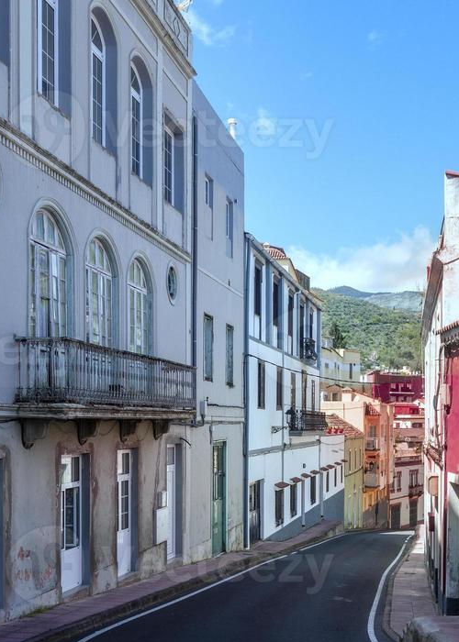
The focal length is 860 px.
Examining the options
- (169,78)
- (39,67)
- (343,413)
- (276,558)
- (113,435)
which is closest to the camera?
(39,67)

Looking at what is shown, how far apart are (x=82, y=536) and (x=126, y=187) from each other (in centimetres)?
680

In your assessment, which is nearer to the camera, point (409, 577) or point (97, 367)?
point (97, 367)

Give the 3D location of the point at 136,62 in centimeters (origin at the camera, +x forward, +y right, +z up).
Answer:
(1817, -194, 537)

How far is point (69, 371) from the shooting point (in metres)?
12.4

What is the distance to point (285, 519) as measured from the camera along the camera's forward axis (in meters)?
33.1

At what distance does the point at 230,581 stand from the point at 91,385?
24.8 feet

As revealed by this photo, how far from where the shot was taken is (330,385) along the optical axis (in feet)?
189

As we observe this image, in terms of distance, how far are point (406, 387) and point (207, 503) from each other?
58083 mm

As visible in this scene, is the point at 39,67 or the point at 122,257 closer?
the point at 39,67

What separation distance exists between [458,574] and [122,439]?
674cm

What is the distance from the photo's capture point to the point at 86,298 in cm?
1498

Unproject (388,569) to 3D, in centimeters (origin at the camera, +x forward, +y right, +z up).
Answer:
(2484, 468, -729)

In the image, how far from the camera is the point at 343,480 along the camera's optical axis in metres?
48.4

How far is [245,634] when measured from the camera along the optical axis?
38.7 ft

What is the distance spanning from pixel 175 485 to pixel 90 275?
707 cm

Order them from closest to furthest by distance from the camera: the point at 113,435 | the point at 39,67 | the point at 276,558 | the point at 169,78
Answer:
1. the point at 39,67
2. the point at 113,435
3. the point at 169,78
4. the point at 276,558

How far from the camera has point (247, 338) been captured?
1077 inches

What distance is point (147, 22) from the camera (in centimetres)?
1856

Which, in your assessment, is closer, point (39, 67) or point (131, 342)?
point (39, 67)

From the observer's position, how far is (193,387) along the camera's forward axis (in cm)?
1916

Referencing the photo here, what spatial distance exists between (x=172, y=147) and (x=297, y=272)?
890 inches

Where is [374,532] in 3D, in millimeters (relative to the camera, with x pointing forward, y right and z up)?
(45806, 7810, -11428)
